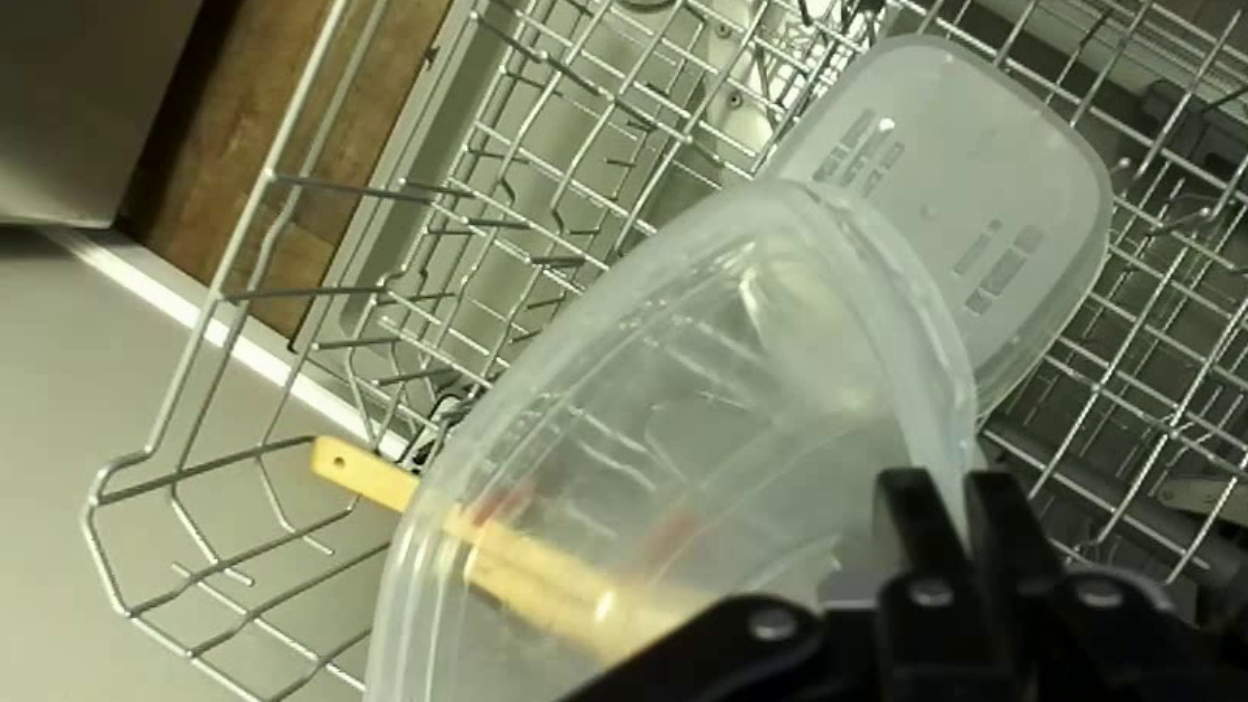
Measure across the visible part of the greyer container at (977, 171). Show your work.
True span ~ 14.7 cm
Edges: (836, 83), (1071, 318)
Span in the image = sqrt((1071 - 836)**2 + (318 - 83)**2) = 332 px
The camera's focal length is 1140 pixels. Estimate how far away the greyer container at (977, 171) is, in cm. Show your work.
Distance from the camera = focal length * true span / span in the image = 1140 * 14.7 / 332 = 50.5 cm
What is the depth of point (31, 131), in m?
1.011
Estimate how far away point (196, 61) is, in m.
1.171
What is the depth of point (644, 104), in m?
0.683
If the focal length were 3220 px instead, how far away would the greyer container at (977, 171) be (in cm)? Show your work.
Distance from the camera = focal length * true span / span in the image = 3220 * 14.7 / 332 = 142.6 cm
